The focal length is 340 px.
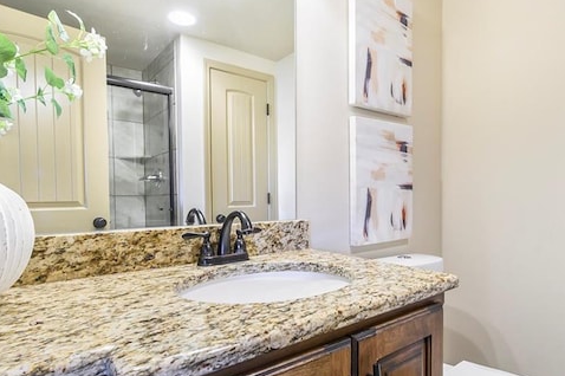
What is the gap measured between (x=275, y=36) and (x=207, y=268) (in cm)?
86

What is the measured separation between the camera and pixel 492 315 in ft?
5.06

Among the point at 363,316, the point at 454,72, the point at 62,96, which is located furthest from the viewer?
the point at 454,72

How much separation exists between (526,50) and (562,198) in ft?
2.19

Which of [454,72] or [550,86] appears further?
[454,72]

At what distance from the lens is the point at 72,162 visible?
89cm

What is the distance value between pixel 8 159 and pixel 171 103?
1.38 feet

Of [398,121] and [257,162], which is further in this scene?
[398,121]

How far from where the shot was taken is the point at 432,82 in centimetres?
174

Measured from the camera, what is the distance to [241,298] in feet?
2.87

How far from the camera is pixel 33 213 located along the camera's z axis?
844mm

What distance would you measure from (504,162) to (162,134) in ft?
4.81

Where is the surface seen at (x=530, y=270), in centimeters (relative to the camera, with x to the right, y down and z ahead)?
(110, 37, 143)

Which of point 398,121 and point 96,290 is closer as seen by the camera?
point 96,290

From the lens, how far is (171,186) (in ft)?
3.42

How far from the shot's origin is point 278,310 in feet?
1.89

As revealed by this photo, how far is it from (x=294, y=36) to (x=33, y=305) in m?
1.13

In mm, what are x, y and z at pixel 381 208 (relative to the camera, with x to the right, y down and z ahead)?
(431, 92, 1451)

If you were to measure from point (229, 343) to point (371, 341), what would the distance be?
31cm

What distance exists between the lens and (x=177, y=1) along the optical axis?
3.61 ft

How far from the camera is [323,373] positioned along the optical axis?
1.84ft

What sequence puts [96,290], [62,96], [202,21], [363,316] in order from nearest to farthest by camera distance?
[363,316] → [96,290] → [62,96] → [202,21]

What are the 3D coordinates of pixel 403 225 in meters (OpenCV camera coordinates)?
(0.56, 0.17, 1.53)
